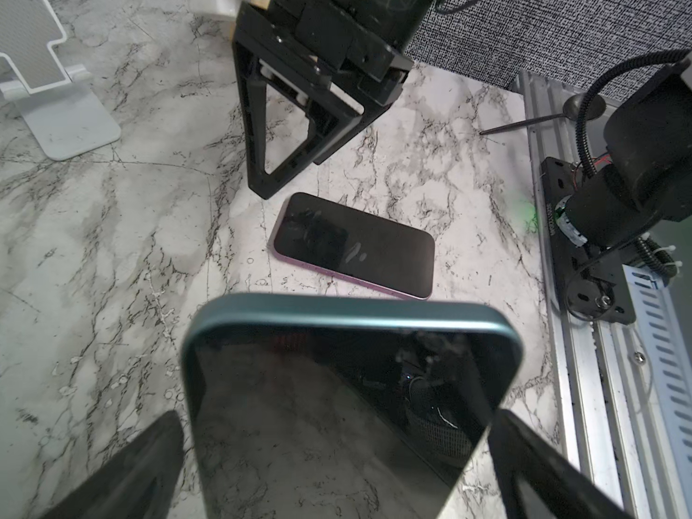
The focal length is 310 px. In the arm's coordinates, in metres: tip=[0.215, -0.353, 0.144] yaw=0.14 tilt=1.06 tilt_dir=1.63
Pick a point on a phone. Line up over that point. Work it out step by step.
Phone: at (344, 243)
Where the gripper would land: (332, 431)
Offset right in the image ≈ 0.031 m
Offset up in the image ≈ 0.152 m
Image right, in the arm's axes = (cos(yaw), sin(yaw)) = (cos(0.14), sin(0.14)) = (0.990, 0.140)
Image up, in the arm's axes = (-sin(yaw), cos(yaw)) = (-0.140, 0.990)
Move = offset right × image right + offset up × image up = 0.031 × (0.990, 0.140) + 0.152 × (-0.140, 0.990) = (0.009, 0.155) m
Target = tip + move = (0.215, -0.353) + (0.009, 0.155) = (0.224, -0.198) m
Length of the move = √(0.009² + 0.155²) = 0.155 m
Lined up before the move (within 0.02 m)? 0.155 ≥ 0.02, so no
